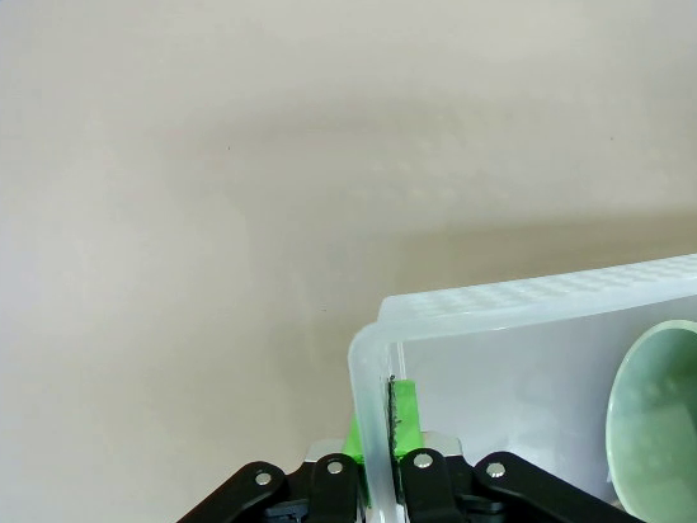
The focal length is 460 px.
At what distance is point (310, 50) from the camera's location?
0.196 metres

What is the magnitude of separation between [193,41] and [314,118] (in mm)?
76

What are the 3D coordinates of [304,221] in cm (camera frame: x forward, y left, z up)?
(21.0, 2.0, 1.8)

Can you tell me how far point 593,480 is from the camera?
189 mm

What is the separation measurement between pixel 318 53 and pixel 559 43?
112 millimetres

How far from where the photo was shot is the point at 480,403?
0.201m

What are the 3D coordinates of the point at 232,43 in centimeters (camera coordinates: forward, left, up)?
(20.0, 5.6, 10.5)

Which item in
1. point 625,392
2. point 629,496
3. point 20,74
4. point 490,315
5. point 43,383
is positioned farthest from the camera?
point 43,383

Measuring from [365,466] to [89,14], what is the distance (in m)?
0.266

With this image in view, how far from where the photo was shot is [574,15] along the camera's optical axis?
176mm

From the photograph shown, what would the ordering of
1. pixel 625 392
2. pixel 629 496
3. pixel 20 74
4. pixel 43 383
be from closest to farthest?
pixel 629 496
pixel 625 392
pixel 20 74
pixel 43 383

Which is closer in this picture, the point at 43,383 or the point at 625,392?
the point at 625,392

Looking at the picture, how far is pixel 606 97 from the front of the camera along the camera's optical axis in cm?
18.1

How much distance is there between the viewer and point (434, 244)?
203 mm

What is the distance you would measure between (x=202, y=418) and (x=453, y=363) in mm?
139

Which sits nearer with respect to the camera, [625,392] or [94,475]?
[625,392]

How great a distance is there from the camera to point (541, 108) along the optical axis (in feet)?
0.612

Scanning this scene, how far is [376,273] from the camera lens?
209 millimetres

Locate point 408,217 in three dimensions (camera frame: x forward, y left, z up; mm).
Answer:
(203, -26, 20)

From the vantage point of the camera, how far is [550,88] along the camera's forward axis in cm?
18.4

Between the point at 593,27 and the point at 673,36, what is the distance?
4.7cm

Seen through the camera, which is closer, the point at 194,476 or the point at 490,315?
the point at 490,315

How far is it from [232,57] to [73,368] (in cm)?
20.5
